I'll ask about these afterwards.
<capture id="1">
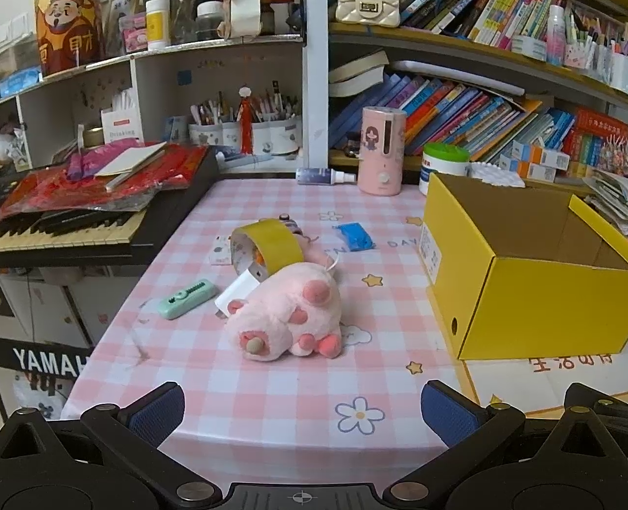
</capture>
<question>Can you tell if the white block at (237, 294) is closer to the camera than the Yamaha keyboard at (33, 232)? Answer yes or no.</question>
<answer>yes</answer>
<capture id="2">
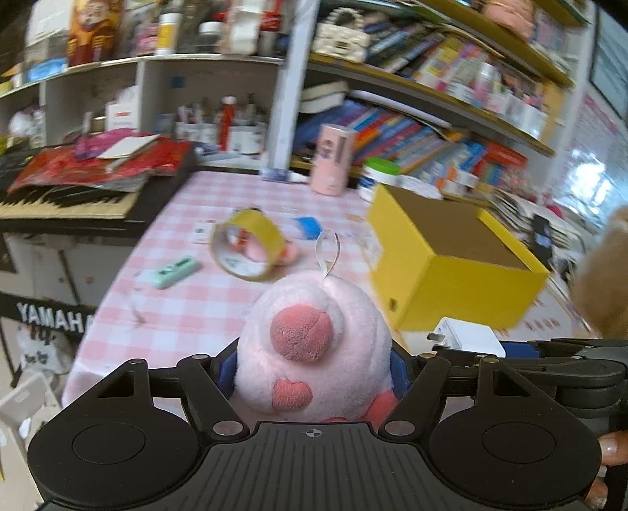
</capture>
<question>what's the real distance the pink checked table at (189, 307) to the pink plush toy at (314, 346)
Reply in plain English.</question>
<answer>Straight line: 265 mm.</answer>
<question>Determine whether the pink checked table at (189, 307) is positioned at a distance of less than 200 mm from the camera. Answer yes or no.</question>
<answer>no</answer>
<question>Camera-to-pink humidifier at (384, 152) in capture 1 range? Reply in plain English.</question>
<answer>I'd estimate 635 mm.</answer>
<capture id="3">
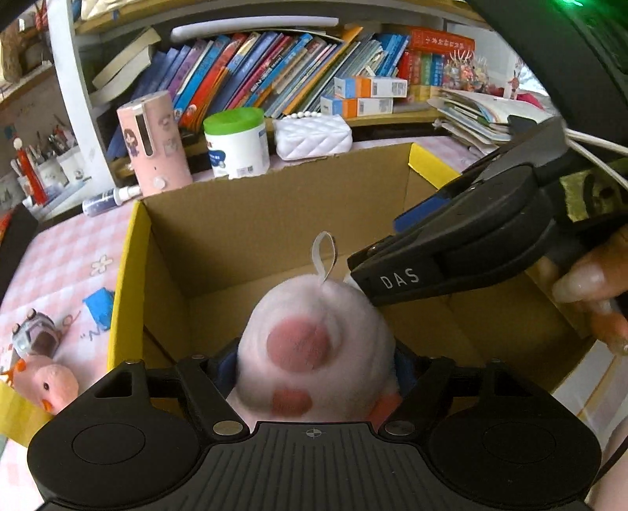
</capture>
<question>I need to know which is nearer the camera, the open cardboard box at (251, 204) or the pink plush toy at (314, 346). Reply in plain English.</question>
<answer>The pink plush toy, I think.</answer>
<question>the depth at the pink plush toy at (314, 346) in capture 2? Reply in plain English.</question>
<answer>100 mm from the camera.</answer>
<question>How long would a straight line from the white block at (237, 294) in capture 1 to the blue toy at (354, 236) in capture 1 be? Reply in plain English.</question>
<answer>roughly 205 mm</answer>
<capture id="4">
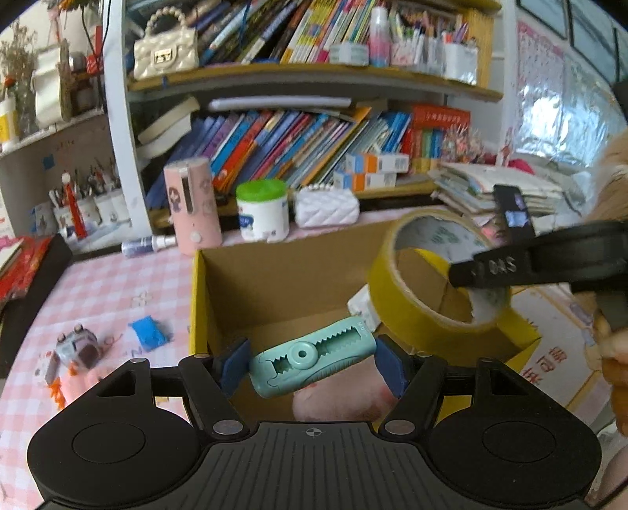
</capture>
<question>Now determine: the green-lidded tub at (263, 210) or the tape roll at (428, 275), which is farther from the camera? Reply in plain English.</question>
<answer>The green-lidded tub sits farther back.</answer>
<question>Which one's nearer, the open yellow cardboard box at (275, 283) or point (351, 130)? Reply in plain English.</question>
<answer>It's the open yellow cardboard box at (275, 283).</answer>
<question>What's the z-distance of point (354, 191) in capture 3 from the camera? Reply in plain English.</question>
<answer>It's 248 mm away.</answer>
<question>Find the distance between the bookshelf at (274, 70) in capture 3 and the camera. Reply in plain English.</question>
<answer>It's about 451 mm away.</answer>
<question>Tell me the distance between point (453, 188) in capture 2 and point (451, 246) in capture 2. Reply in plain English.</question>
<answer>It's about 375 mm.</answer>
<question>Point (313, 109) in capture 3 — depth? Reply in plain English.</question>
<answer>Depth: 525 mm.</answer>
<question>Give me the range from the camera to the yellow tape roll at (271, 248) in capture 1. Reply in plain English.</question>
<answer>It's 359 mm away.</answer>
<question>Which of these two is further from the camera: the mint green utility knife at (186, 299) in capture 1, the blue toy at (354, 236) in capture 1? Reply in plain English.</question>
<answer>That would be the blue toy.</answer>
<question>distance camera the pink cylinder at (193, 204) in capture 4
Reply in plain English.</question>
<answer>Its depth is about 439 mm.</answer>
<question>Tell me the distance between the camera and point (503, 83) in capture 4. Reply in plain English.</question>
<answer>The camera is 563 mm from point (503, 83) in capture 4.</answer>
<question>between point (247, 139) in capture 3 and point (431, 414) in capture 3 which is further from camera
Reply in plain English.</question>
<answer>Probably point (247, 139) in capture 3.</answer>
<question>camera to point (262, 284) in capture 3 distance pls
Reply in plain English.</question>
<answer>Looks like 276 mm.</answer>
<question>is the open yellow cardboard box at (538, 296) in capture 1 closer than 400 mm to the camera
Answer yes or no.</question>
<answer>yes</answer>
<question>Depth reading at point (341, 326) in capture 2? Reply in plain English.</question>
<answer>108 mm, roughly.</answer>
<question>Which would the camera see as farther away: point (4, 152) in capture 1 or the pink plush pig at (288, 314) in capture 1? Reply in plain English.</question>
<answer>Point (4, 152) in capture 1 is further away.</answer>
